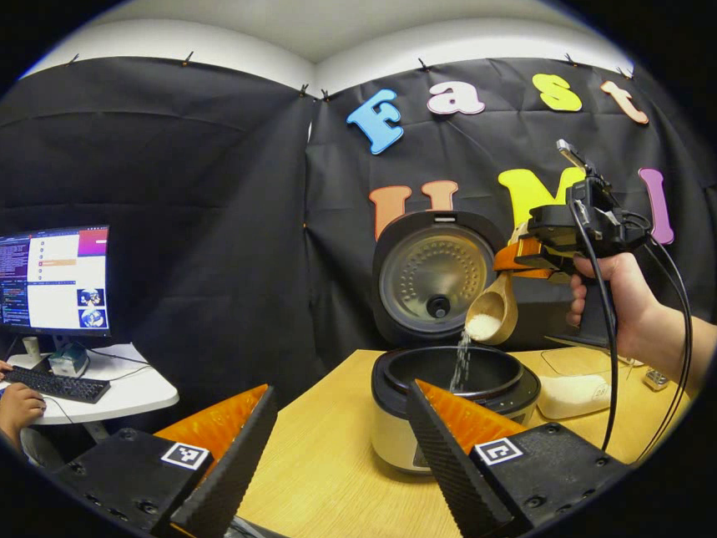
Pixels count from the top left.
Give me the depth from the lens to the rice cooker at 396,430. Around 9.3 in.
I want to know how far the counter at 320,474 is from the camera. Around 9.9 in.
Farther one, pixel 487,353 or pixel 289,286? Pixel 289,286.
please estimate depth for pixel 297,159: Around 40.0 in.
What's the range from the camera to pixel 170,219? Around 26.2 in.
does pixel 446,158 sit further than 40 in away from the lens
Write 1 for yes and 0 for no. 0
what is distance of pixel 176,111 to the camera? Around 23.0 in.
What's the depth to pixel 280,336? Around 36.9 in.
